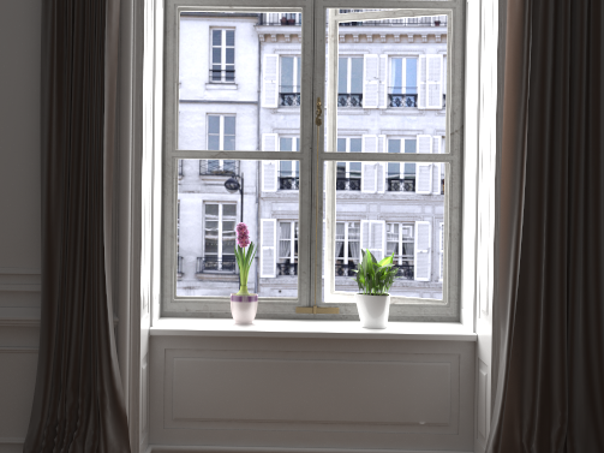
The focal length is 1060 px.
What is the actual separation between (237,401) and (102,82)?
5.19 ft

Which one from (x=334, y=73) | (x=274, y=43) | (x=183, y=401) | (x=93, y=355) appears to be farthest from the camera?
(x=274, y=43)

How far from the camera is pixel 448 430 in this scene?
4.90m

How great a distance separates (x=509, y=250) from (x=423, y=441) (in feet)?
3.47

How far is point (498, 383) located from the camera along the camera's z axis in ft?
14.5

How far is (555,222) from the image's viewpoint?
439 cm

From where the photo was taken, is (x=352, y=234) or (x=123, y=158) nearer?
(x=123, y=158)

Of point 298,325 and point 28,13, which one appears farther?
point 298,325

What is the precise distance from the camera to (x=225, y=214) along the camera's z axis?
7.98 m

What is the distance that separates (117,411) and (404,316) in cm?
153

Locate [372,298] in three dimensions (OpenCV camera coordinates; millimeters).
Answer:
(323, 329, 4908)

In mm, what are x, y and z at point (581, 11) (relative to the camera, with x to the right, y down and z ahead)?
(1126, -868, 4319)

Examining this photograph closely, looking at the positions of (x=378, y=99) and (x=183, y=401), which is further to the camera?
(x=378, y=99)

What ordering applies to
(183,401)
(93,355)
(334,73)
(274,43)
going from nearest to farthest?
(93,355), (183,401), (334,73), (274,43)

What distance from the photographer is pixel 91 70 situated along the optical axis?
4320 millimetres

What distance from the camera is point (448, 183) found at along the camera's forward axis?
5305 millimetres

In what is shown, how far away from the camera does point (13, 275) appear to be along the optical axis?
445cm

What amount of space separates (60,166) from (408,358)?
179 cm

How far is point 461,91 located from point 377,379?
143cm

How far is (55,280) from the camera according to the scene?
434cm

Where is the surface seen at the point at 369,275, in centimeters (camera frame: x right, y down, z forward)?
(31, 23, 494)

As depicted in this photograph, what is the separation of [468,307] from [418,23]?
3508mm

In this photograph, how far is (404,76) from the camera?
796 cm
